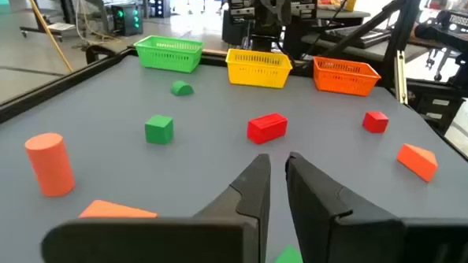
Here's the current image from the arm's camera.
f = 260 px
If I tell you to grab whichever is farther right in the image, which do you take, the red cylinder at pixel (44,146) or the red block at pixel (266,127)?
The red block.
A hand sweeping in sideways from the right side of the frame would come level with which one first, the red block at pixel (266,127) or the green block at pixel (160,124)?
The red block.
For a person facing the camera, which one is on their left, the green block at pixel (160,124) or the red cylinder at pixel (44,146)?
The green block.
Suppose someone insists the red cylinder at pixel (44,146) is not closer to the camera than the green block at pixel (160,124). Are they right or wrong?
Wrong.
